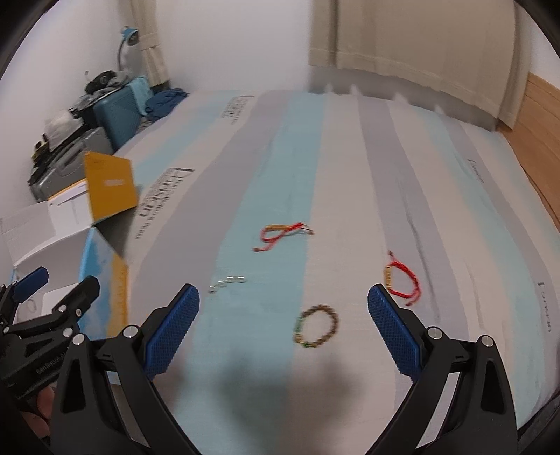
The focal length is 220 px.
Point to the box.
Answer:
[112,189]

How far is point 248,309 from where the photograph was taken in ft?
0.948

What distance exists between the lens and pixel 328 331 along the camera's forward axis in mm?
263

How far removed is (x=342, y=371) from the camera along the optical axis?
227 millimetres

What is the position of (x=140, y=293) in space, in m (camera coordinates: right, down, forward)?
(-0.249, 0.111, 0.297)

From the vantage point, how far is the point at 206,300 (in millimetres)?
298

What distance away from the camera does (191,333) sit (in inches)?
10.31

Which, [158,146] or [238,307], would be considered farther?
[158,146]

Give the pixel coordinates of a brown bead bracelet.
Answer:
[316,327]

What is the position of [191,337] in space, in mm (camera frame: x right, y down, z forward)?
(-133, 156, 258)

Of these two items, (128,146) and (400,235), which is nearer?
(400,235)

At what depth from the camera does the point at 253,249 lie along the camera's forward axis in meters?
0.361

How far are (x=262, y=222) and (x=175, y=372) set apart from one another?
0.985ft

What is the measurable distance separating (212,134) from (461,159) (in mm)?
947

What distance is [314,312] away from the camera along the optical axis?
0.927ft

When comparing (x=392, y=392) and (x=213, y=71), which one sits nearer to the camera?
(x=392, y=392)

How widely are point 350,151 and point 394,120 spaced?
0.380 m

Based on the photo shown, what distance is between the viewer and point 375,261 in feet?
1.109

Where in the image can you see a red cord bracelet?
(402,280)

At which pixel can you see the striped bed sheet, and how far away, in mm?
(350,174), 508 mm

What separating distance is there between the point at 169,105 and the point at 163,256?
0.969 metres

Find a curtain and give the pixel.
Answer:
[419, 46]
